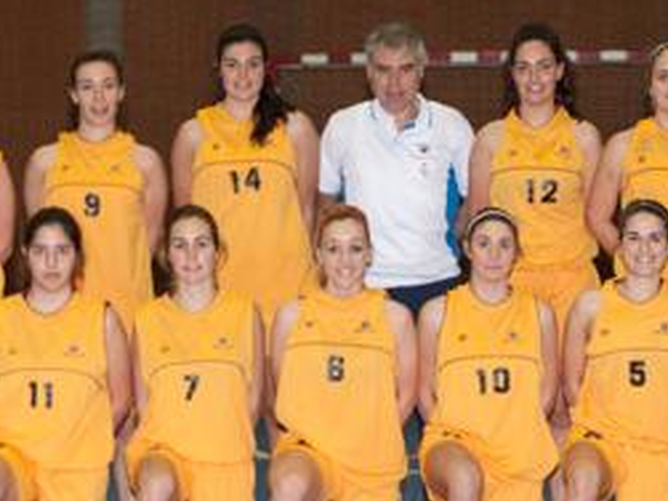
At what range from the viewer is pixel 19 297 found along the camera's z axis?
5291mm

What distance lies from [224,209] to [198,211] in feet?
2.22

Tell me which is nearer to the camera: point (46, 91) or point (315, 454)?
point (315, 454)

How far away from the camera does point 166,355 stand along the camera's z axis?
205 inches

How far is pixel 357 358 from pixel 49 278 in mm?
894

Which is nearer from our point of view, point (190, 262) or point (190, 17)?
point (190, 262)

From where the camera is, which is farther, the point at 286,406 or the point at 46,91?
the point at 46,91

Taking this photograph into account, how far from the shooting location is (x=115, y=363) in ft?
17.2

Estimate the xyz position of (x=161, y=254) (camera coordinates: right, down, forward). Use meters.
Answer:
(-0.50, 0.01, 5.34)

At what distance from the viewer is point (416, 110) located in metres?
5.83

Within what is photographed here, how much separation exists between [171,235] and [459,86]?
34.0ft

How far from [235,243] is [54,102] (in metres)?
10.0

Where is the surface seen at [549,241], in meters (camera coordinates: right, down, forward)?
(0.69, -0.03, 5.80)

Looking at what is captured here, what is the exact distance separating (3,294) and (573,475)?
1.97m

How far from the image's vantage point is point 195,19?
50.6ft

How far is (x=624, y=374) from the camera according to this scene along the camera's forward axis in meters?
5.19

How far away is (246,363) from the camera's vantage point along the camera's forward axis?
5216mm

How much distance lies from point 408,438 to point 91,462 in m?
3.52

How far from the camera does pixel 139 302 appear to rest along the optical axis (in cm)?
587

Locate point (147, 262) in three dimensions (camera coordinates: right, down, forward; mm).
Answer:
(-592, 37, 5895)

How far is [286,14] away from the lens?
50.3 ft
